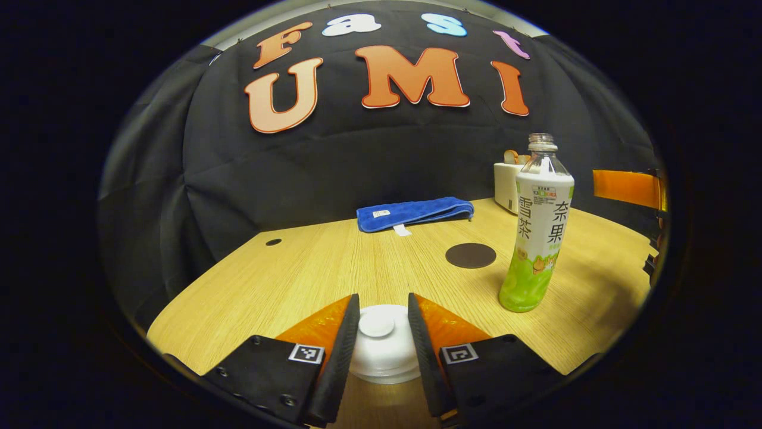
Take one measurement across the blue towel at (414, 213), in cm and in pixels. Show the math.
Real size ≈ 34.7 cm
Edges: (357, 221), (472, 205)
Size in pixels = √((472 − 357)² + (221 − 205)²) = 116 px
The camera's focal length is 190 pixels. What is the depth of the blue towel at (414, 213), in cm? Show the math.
Depth = focal length × real size / size in pixels = 190 × 34.7 / 116 = 56.8 cm
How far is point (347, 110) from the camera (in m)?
0.503
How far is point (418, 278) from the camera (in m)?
0.290
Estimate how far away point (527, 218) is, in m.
0.136
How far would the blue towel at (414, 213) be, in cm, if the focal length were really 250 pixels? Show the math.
Depth = focal length × real size / size in pixels = 250 × 34.7 / 116 = 74.8 cm
